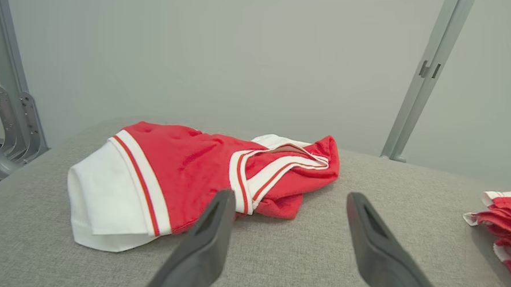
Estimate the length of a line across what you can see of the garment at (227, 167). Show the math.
True size ~ 28.8 cm
Opposite edges: (70, 198), (336, 147)
Size in pixels = sqrt((336 - 70)**2 + (198 - 147)**2) = 271 px
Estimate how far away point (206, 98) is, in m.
0.697
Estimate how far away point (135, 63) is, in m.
0.653
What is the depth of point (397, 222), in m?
0.303
